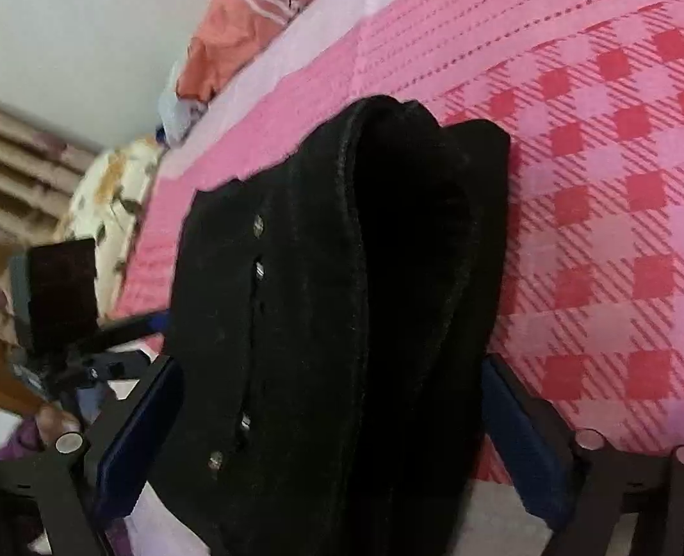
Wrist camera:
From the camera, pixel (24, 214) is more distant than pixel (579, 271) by 81.6 centimeters.
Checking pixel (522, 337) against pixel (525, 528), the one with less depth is pixel (525, 528).
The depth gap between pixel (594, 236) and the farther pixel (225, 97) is 46.0 centimeters.
